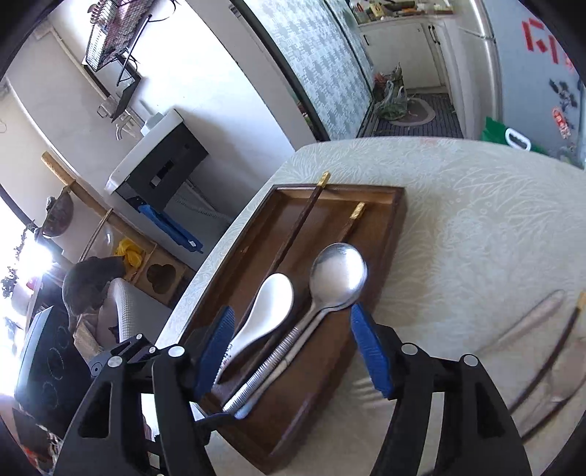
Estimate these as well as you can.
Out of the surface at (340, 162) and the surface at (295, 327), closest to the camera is the surface at (295, 327).
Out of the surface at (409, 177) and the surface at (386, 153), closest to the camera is the surface at (409, 177).
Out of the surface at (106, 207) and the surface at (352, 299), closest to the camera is the surface at (352, 299).
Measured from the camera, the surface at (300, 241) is 25 cm away.
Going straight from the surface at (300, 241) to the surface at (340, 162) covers 15 cm.
